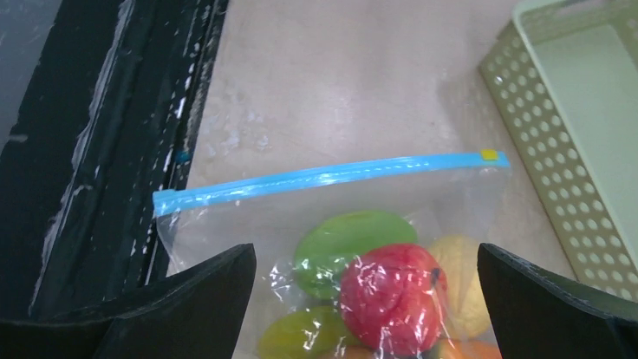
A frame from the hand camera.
Input: Align with the blue strip @ column 172, row 200: left or right?
Output: left
Input: How far left/right must the TCP travel to sit in line with the green basket @ column 606, row 68 in centimetres? Positive means right.
Output: 26.9
Input: how far r the fingers from the bag @ column 366, row 231
Answer in centimetres.
Output: 12.9
Input: How far must the jaws travel forward to reach the level of the blue strip @ column 172, row 200 in centimetres?
Output: 7.4
